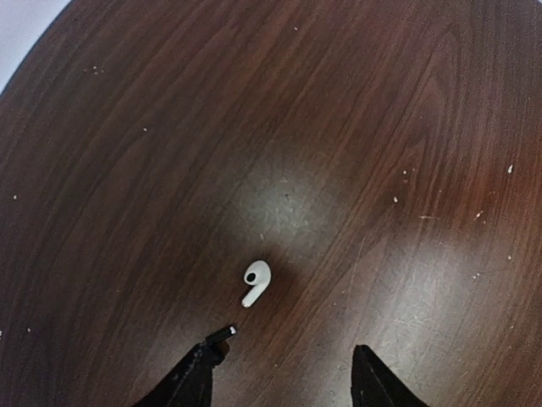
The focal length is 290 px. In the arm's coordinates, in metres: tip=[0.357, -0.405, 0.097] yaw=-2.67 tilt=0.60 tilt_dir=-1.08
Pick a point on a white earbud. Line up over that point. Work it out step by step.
White earbud: at (258, 271)
Where the gripper would land: (282, 316)
Error right in the image ≈ -0.015 m
Error up in the image ≈ 0.030 m
Image right, in the arm's axes = (cos(yaw), sin(yaw)) = (cos(-2.67), sin(-2.67)) = (-0.891, -0.454)
Image up, in the arm's axes = (-sin(yaw), cos(yaw)) = (0.454, -0.891)
Move = error right · image right + error up · image up = -0.015 · (-0.891, -0.454) + 0.030 · (0.454, -0.891) = (0.027, -0.020) m
Target = tip + move = (0.357, -0.405) + (0.027, -0.020) = (0.384, -0.425) m
Length of the move = √(0.027² + (-0.020)²) = 0.034 m
Lined up before moving (within 0.02 m)? 0.034 ≥ 0.02, so no
